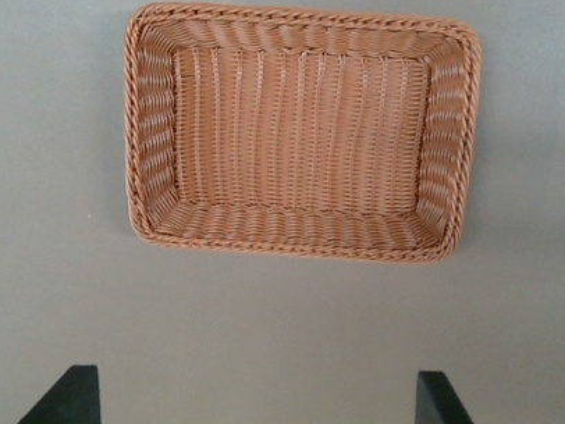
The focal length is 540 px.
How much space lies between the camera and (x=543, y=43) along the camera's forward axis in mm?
561

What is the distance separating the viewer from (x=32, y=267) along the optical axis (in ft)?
2.142

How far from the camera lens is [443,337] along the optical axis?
0.654m

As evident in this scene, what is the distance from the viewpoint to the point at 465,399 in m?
0.675

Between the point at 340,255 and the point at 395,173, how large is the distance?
0.114 m

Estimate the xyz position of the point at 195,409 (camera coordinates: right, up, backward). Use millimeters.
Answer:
(-110, -251, -695)

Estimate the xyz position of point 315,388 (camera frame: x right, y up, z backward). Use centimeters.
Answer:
(4.1, -22.1, -68.0)

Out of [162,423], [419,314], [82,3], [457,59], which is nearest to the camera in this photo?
[457,59]

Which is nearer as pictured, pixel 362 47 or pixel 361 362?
pixel 362 47

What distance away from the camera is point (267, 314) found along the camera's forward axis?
2.153ft

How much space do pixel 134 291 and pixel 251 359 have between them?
16.5 centimetres

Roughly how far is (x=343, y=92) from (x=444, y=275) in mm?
247

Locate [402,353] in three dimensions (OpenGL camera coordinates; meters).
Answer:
(0.148, -0.174, -0.662)

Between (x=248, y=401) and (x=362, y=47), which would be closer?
(x=362, y=47)

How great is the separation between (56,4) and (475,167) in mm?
490

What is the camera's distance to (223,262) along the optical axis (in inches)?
25.23

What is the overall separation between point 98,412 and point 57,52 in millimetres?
526

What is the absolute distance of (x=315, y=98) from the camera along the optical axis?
0.581 metres

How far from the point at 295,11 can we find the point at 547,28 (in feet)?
0.897

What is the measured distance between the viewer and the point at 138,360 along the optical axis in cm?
68.0

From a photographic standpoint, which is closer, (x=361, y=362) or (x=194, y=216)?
(x=194, y=216)

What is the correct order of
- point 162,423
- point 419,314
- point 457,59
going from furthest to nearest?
1. point 162,423
2. point 419,314
3. point 457,59

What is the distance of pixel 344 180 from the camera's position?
0.603 meters
